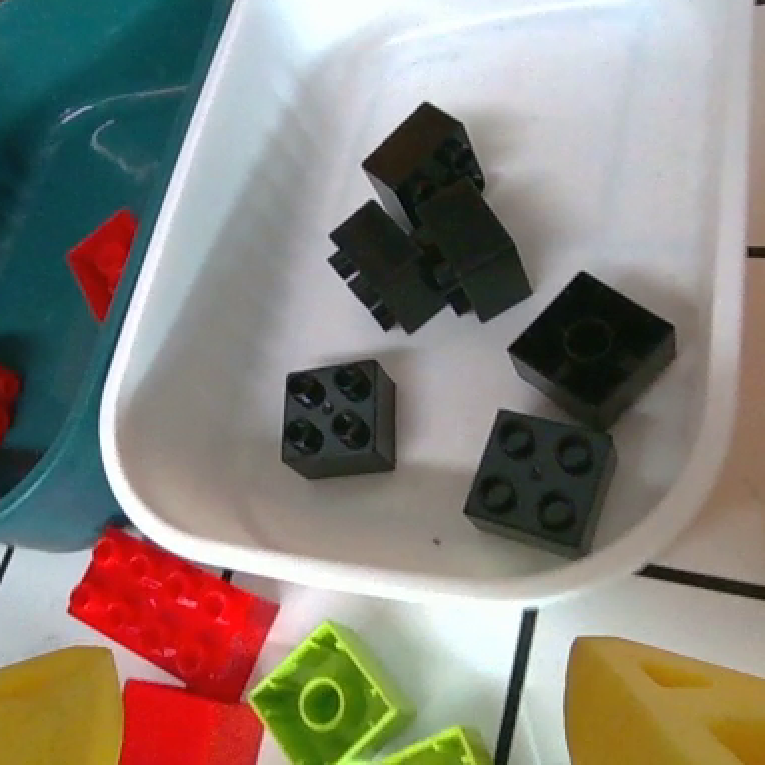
**Moving the teal tray located at column 48, row 116 the greatest distance sideways to touch a side border, which border, right or left, would it touch?**
Right.

**Which side border of the image, right or left, has more space between it and the teal tray located at column 48, row 116?**
Right.

